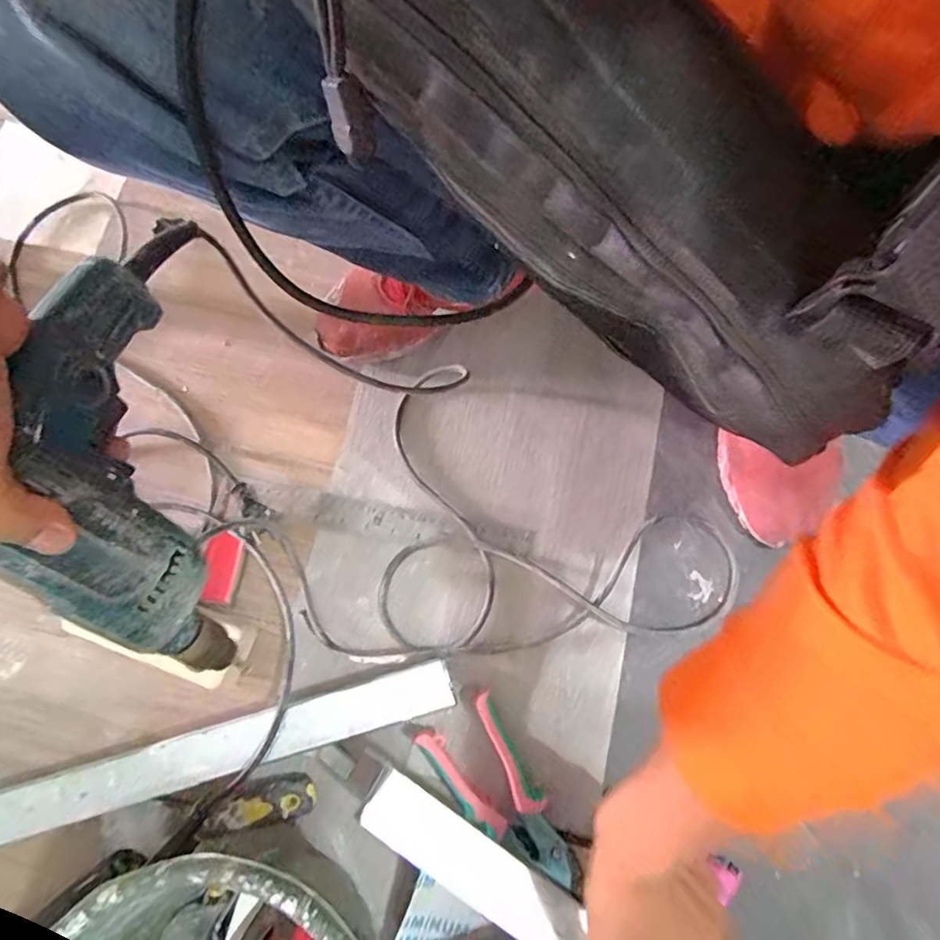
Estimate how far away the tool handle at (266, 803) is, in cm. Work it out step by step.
Opposite edges: (203, 822), (317, 799)
True size ~ 9.7 cm
Size in the image = sqrt((317 - 203)**2 + (822 - 799)**2) = 116 px
Focal length ~ 570 px
Depth = focal length * true size / size in the image = 570 * 9.7 / 116 = 47.7 cm
